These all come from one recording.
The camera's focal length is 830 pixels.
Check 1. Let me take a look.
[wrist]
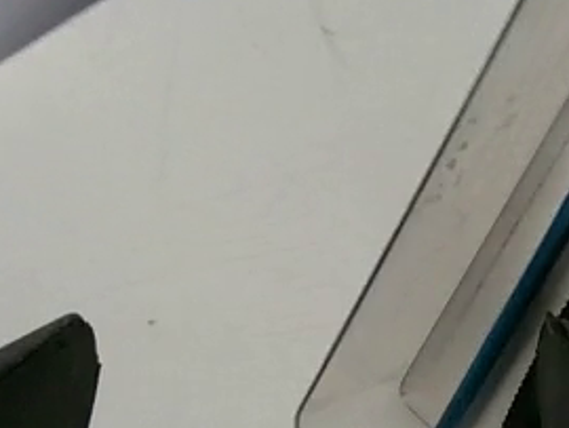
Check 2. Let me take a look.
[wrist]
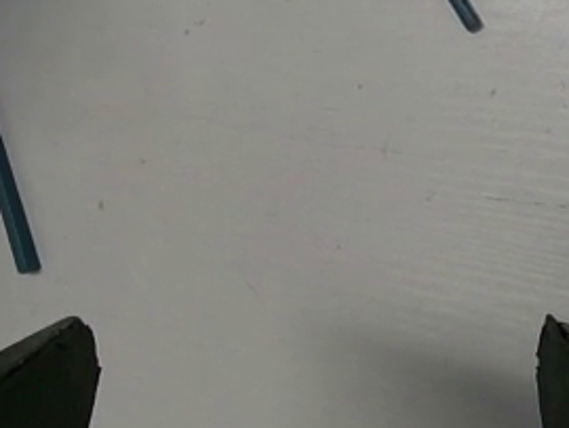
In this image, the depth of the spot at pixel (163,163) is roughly 29 cm.
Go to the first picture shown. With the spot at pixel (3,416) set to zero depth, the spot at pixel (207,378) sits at 28 cm.
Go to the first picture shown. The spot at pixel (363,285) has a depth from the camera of 33 cm.
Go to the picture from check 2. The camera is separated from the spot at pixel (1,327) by 34 cm.
